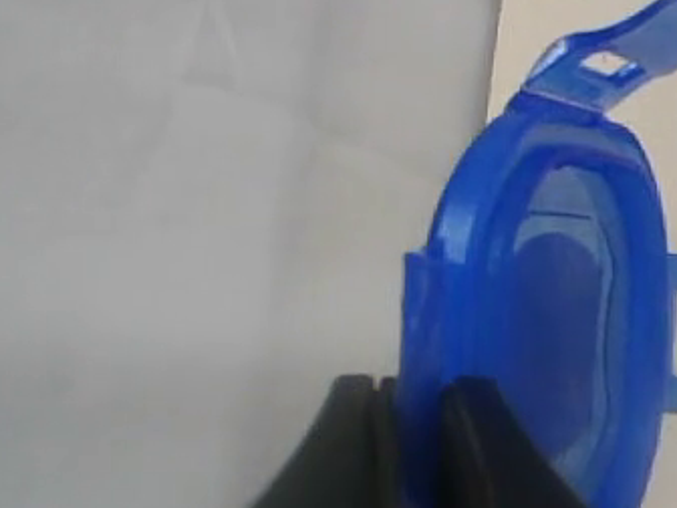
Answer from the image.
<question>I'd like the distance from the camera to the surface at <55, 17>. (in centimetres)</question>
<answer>46</answer>
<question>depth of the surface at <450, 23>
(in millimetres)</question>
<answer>555</answer>
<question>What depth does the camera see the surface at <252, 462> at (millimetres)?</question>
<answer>483</answer>
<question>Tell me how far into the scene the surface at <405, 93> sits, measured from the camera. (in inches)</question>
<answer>21</answer>
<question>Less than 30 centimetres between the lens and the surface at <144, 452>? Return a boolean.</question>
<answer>false</answer>
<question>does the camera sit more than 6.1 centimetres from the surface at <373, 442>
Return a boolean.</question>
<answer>true</answer>
